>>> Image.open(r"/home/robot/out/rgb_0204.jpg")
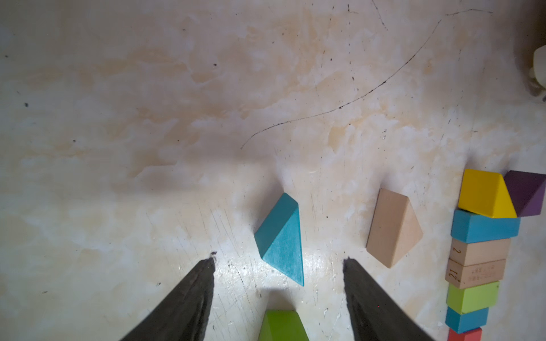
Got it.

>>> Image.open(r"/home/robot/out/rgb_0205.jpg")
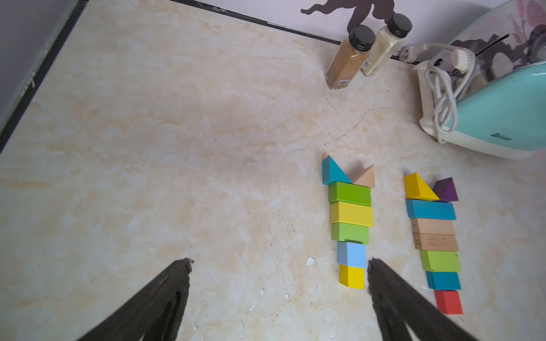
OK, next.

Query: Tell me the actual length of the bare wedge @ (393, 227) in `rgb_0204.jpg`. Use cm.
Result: close to 5.8 centimeters
